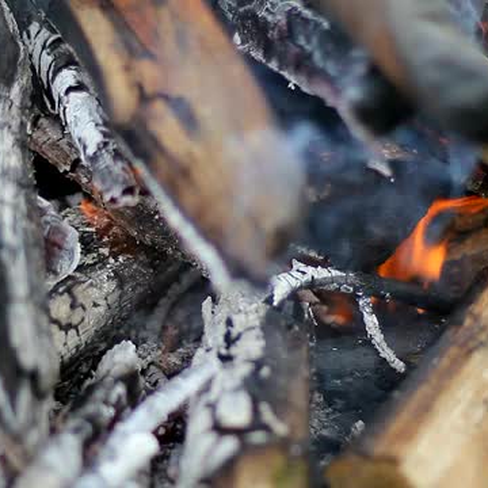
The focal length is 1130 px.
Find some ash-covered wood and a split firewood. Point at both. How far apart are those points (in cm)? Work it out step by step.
Ash-covered wood: at (83, 175), depth ≈ 78.9 cm
Split firewood: at (76, 105), depth ≈ 72.7 cm
Offset across the image ≈ 4.2 cm
Depth offset = 78.9 - 72.7 = 6.2 cm
Total distance = sqrt(offset across the image^2 + depth offset^2) = sqrt(4.2^2 + 6.2^2) = 7.5 cm
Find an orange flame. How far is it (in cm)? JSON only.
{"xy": [426, 252], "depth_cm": 78.0}
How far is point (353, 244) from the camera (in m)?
0.754
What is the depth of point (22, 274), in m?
0.617
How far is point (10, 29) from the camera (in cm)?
76.2
